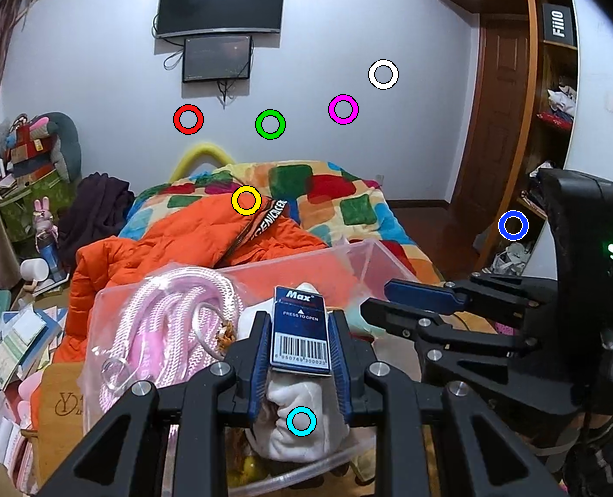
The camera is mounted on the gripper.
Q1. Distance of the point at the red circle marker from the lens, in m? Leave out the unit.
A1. 1.36

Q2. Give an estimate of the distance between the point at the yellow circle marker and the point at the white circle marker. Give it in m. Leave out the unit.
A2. 1.75

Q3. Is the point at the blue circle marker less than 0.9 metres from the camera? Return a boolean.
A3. False

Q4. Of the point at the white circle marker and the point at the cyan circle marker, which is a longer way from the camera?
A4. point at the white circle marker

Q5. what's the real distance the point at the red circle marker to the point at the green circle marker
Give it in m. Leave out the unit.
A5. 0.53

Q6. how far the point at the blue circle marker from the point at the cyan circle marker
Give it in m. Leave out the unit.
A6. 1.71

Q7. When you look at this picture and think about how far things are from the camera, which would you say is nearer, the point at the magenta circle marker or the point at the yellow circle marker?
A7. point at the yellow circle marker

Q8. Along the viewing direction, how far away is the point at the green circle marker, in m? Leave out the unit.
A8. 1.56

